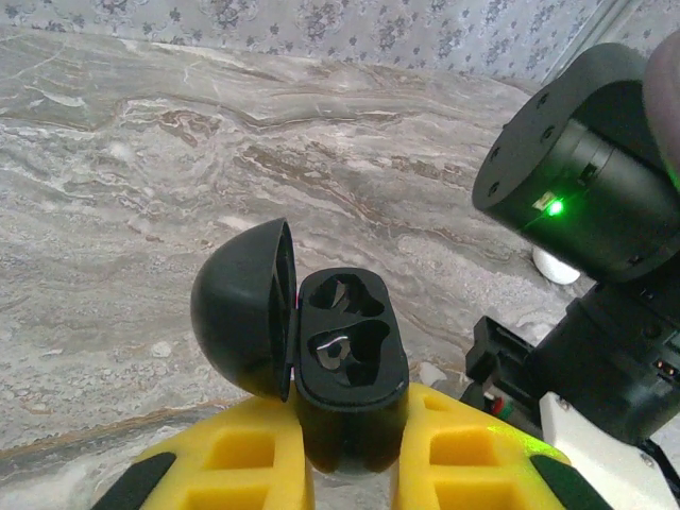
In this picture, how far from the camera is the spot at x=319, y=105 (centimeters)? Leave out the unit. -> 46.4
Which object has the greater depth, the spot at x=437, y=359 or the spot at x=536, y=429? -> spot at x=437, y=359
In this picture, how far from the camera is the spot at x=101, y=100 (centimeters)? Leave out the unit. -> 35.0
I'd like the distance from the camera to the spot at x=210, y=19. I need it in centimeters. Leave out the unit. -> 46.6
